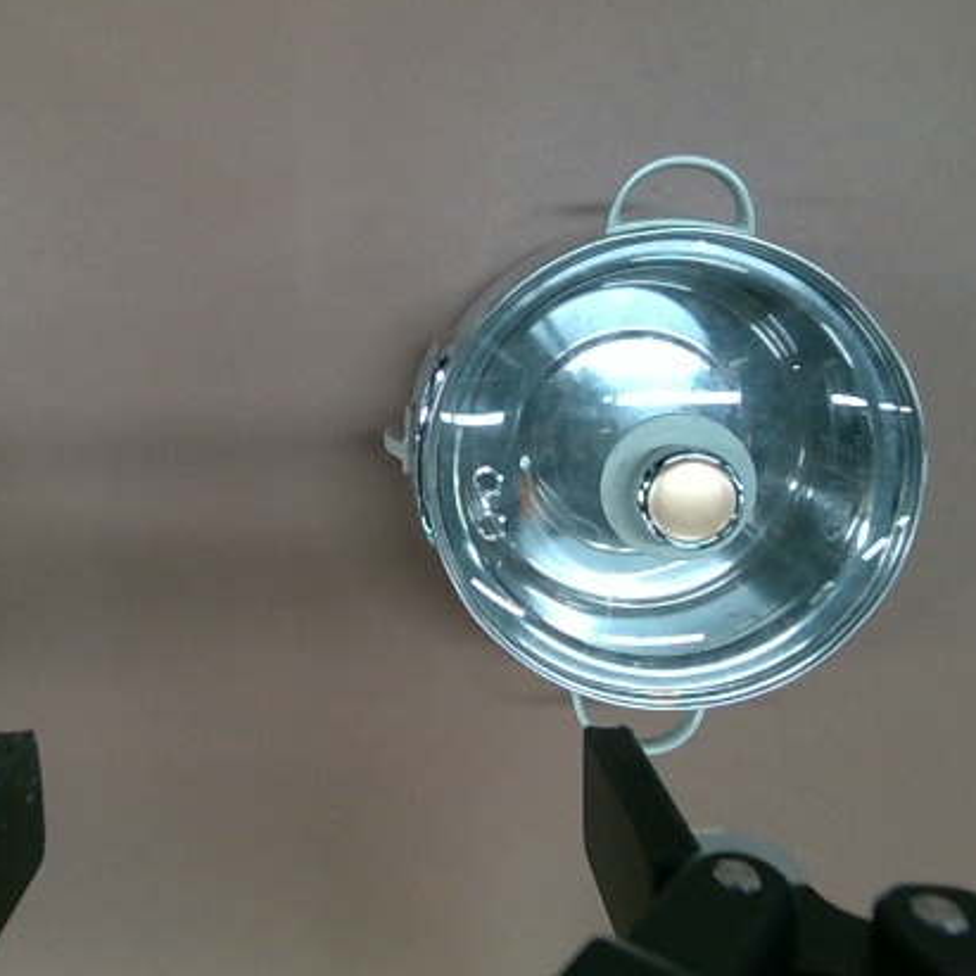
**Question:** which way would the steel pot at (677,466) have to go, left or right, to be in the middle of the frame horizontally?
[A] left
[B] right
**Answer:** A

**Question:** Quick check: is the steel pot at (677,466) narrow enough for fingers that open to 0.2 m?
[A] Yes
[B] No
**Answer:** B

